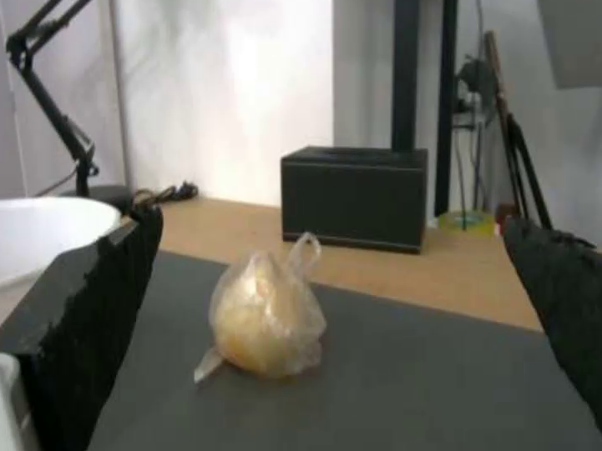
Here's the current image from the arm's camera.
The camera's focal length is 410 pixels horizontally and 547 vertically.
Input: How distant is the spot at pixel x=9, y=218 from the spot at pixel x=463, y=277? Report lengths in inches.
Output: 20.2 inches
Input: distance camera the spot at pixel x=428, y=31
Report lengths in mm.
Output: 1214 millimeters
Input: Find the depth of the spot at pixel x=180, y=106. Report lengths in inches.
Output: 35.0 inches
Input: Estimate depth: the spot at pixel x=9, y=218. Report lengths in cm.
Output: 41.2 centimeters
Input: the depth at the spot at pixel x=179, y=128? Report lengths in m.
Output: 0.904 meters
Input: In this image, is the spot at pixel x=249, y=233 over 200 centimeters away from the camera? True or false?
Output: False
